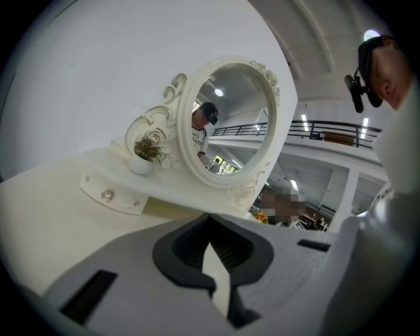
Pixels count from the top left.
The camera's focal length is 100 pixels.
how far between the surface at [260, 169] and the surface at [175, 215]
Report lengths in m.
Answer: 0.485 m
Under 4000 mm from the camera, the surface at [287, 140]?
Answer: yes
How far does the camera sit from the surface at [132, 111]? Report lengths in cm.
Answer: 24.9 cm
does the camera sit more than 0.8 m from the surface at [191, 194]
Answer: no
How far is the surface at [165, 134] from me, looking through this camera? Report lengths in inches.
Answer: 11.3 in
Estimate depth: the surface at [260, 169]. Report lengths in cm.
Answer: 52.6 cm
